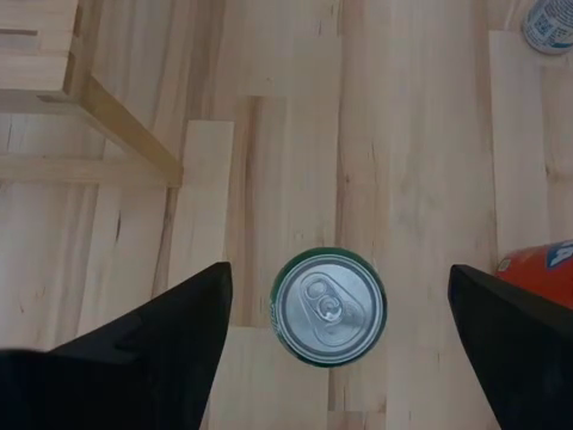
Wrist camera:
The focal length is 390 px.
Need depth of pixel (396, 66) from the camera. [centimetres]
Roughly 35.0 cm.

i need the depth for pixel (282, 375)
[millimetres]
Roughly 306 mm.

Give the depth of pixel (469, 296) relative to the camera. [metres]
Roughly 0.093 m.

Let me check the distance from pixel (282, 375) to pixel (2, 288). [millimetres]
Roughly 242 mm.

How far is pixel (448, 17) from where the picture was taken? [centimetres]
Roughly 35.6 cm.

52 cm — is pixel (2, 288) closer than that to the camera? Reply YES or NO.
YES.

